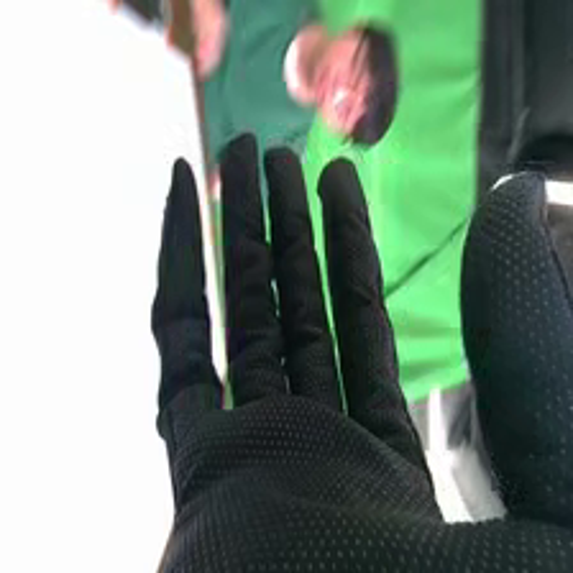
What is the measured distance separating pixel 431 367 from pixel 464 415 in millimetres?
1024

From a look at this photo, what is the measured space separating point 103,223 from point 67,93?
0.054 m

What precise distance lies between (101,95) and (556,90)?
6.181 feet

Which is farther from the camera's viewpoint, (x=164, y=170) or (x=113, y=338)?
(x=164, y=170)

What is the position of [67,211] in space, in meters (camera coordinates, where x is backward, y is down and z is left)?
(-0.190, -0.027, 0.147)

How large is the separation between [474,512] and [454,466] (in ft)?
0.630

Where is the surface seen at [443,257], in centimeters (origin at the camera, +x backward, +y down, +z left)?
(-106.2, -5.7, -57.0)

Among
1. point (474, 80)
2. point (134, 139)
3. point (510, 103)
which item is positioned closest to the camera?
point (134, 139)

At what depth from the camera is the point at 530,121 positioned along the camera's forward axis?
1435 millimetres

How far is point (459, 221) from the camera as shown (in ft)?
3.394

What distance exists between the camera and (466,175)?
1.008 meters

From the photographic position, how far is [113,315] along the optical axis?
0.225m

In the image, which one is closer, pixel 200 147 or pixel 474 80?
pixel 200 147

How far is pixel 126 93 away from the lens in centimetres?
26.0

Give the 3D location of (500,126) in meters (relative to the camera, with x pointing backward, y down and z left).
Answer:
(-1.500, -0.466, -1.104)

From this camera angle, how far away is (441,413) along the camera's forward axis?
6.199ft

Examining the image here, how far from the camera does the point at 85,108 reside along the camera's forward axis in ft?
0.692

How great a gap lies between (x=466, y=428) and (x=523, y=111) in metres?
1.125

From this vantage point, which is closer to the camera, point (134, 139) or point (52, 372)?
point (52, 372)

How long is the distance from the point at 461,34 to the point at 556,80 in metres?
0.831

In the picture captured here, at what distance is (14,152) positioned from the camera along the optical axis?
16.0 cm

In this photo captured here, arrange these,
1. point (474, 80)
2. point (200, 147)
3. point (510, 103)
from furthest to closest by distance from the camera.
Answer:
point (510, 103) → point (474, 80) → point (200, 147)

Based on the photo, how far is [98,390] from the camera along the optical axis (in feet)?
0.679
